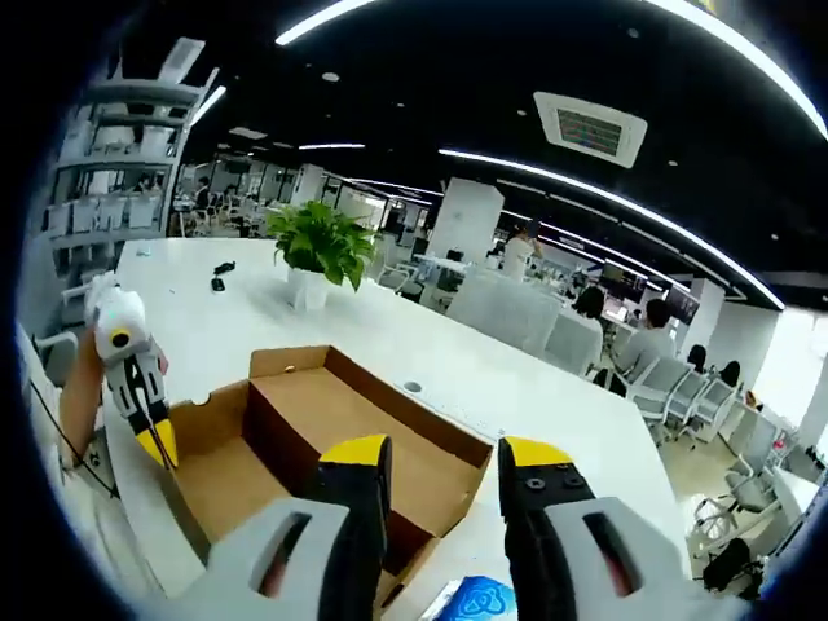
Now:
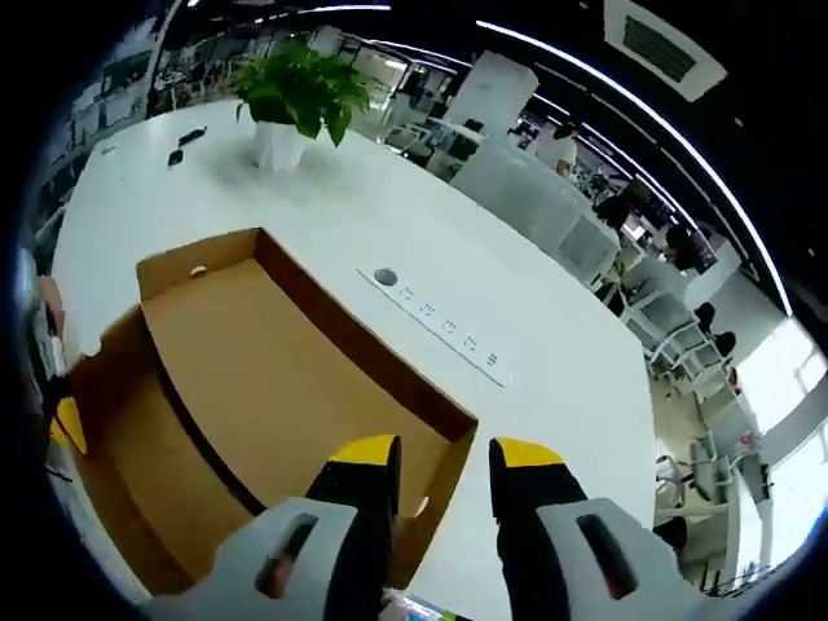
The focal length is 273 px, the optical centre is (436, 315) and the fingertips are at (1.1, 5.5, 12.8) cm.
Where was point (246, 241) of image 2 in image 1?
[320, 354]
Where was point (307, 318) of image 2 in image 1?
[371, 403]
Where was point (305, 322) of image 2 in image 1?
[371, 405]
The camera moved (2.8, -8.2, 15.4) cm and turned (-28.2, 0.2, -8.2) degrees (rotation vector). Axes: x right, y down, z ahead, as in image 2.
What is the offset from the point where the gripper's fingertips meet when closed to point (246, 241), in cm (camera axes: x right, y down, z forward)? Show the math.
Same point in image 1: (320, 354)
Lens distortion: too large to triangulate
Depth: about 22.8 cm
Right of the camera: about -20.0 cm
Down from the camera: about -7.8 cm
Offset = (right, down, depth) - fingertips = (-20.0, -7.8, 22.8) - (1.1, 5.5, 12.8) = (-21.1, -13.3, 10.0) cm
Between the fingers? no
